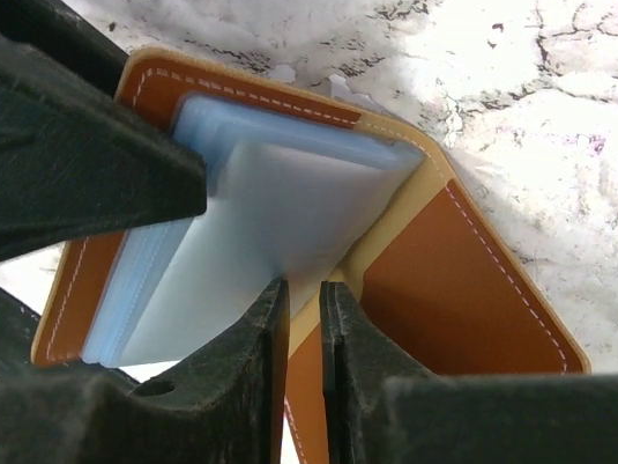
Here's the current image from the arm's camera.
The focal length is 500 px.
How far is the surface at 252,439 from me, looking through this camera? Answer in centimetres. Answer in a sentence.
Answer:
As far as I can tell, the surface at 252,439 is 7.7 cm from the camera.
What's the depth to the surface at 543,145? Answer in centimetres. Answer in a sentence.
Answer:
The camera is separated from the surface at 543,145 by 13.0 cm.
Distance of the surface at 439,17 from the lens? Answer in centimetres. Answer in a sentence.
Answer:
The surface at 439,17 has a depth from the camera of 12.8 cm.
